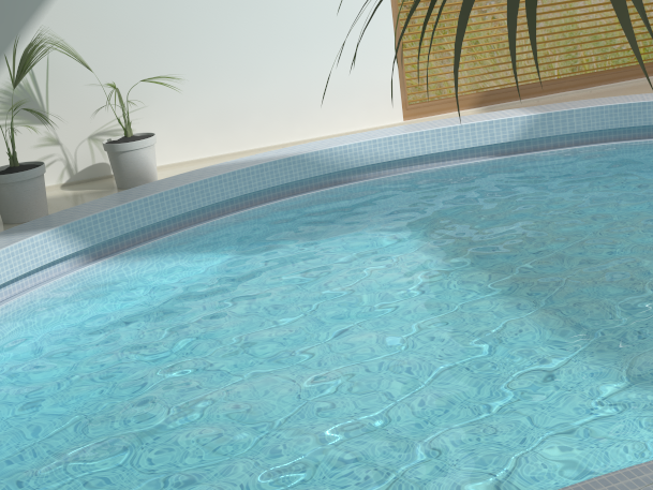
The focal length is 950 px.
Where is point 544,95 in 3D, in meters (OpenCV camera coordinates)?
(2.09, -1.43, 9.05)

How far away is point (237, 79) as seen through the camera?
8.00 m

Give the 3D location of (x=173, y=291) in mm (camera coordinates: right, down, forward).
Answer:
(-914, 274, 5702)

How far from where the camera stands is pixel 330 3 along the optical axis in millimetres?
8069

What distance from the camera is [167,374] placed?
453 cm

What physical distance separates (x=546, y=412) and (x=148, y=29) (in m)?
5.19

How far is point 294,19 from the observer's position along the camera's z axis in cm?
801

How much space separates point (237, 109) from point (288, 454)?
4851 mm

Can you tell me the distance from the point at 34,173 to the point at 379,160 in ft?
8.81

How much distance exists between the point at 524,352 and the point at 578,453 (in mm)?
895

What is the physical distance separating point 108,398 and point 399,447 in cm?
148

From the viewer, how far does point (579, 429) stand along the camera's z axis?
3.55 m

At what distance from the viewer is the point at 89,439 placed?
4001 millimetres

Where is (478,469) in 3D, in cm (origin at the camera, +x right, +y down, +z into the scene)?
(54, 79, 338)

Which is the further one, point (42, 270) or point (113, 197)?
point (113, 197)

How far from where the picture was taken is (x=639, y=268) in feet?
16.6

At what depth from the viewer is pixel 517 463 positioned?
11.1 ft

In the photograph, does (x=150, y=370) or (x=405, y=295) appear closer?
(x=150, y=370)

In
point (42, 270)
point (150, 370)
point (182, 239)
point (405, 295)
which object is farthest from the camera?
point (182, 239)

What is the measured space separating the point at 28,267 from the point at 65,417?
6.61 feet

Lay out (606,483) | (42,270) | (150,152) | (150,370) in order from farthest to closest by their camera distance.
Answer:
(150,152) → (42,270) → (150,370) → (606,483)

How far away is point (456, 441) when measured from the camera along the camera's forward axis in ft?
11.8

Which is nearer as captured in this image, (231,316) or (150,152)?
(231,316)
